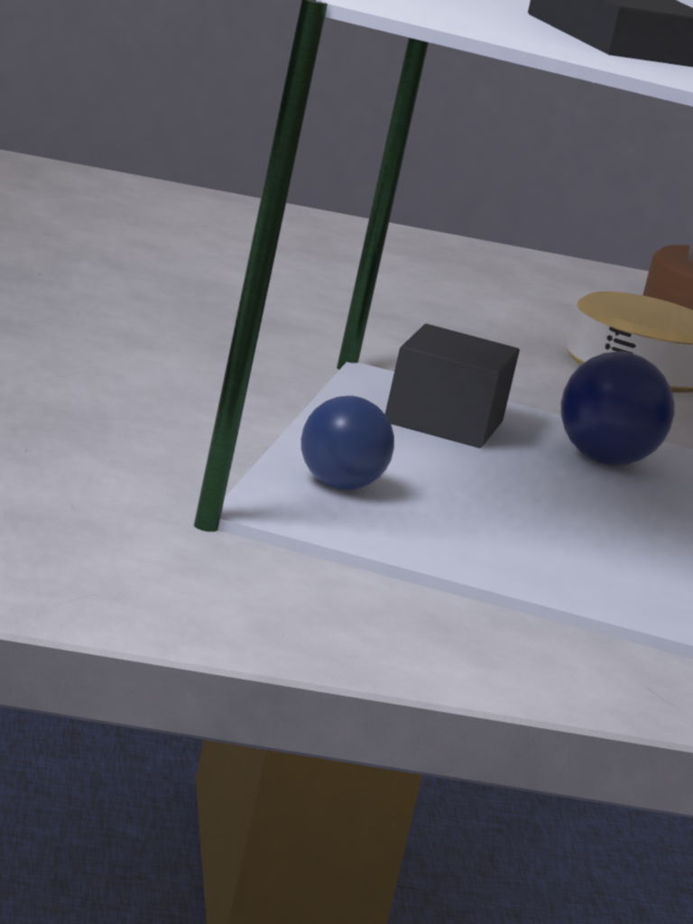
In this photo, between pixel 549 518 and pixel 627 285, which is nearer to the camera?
pixel 549 518

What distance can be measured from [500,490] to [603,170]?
368.0 centimetres

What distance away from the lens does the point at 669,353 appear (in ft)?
5.326

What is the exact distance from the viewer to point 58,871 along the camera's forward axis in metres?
3.007

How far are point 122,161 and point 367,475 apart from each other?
13.915 ft

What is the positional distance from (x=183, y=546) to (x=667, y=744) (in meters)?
0.229

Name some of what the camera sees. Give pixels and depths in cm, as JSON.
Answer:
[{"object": "ball", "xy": [347, 442], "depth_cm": 129.9}]

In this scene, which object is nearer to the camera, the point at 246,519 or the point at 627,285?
the point at 246,519

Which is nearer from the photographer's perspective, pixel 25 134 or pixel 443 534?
pixel 443 534

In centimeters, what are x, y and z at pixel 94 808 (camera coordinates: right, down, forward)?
(-27.6, 37.9, 317.0)

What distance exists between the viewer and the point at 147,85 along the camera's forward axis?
5.432 m

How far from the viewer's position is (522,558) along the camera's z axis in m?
1.285

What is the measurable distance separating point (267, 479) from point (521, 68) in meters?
3.809

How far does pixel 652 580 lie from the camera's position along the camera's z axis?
1.293 m

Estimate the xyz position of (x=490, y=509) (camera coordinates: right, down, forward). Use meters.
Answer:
(0.067, 0.022, 1.342)

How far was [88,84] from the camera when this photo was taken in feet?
18.034

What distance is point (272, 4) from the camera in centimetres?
527.0

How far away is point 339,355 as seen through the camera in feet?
5.039
